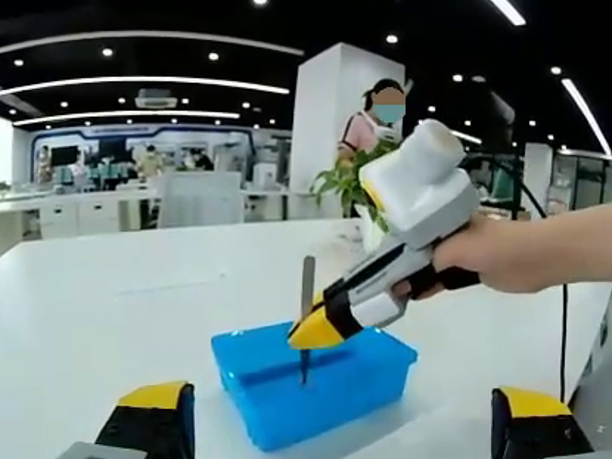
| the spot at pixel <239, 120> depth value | 509.7 cm |
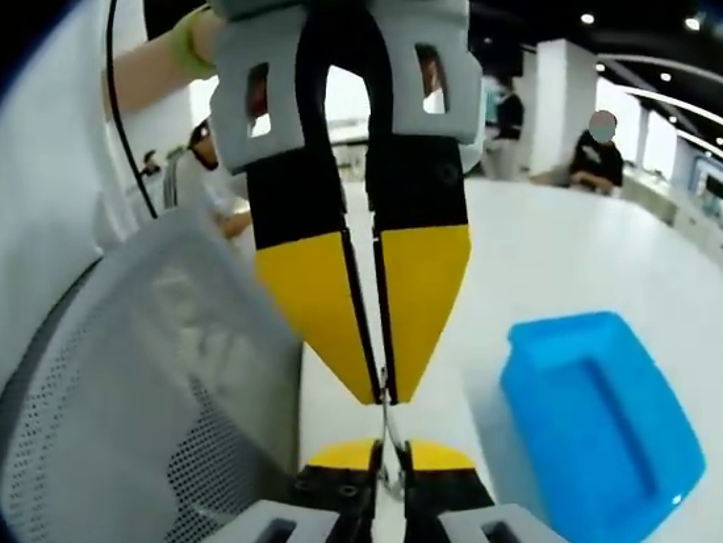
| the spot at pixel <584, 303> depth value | 25.1 cm |
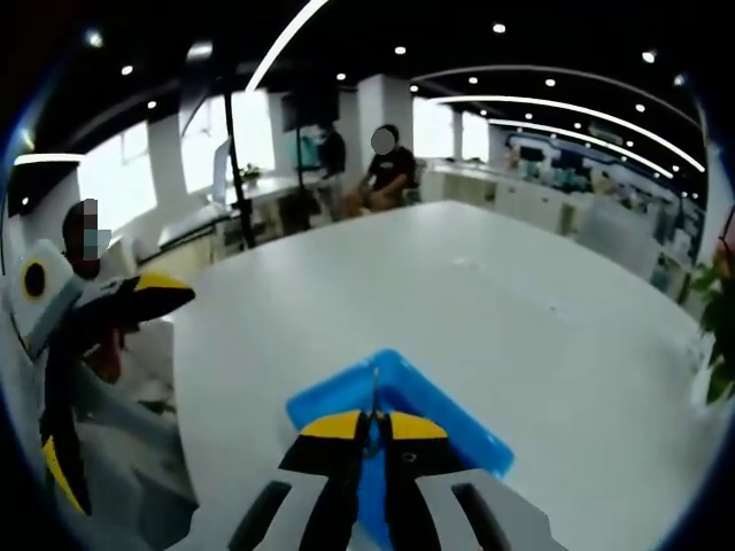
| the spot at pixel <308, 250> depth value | 60.9 cm |
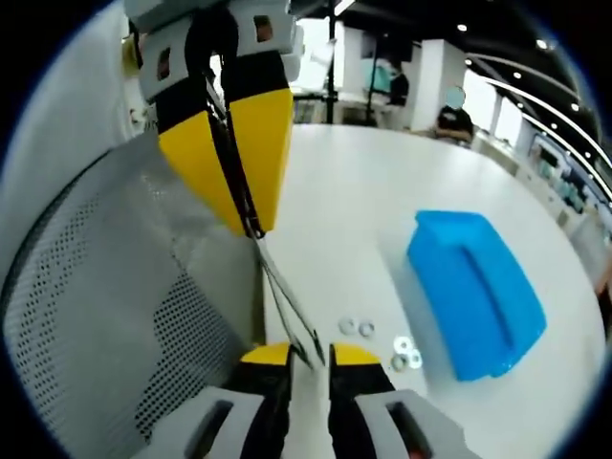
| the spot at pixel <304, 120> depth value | 193.7 cm |
